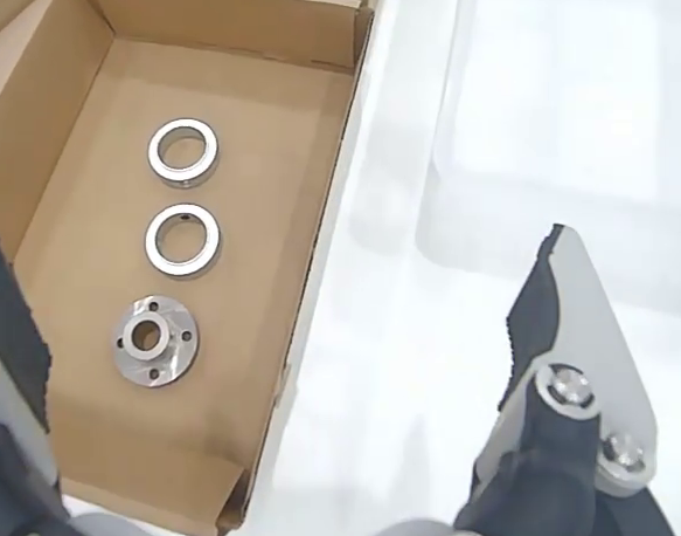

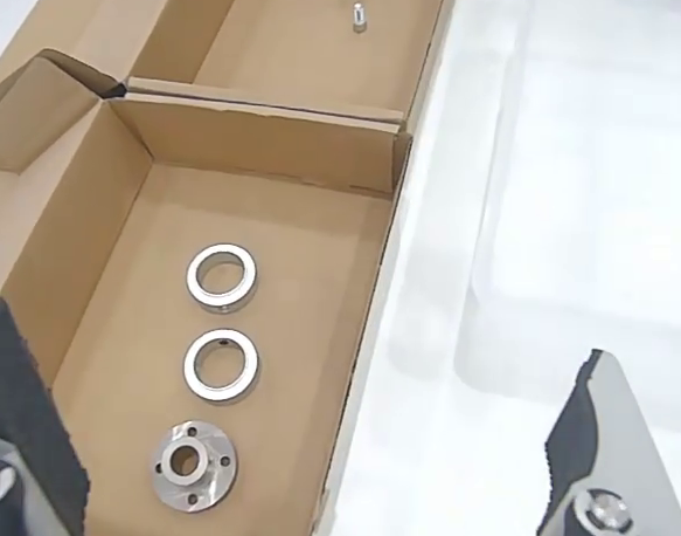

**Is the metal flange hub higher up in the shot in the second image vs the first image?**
No

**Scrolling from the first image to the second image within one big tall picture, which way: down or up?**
Up

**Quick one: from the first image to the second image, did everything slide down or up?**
Down

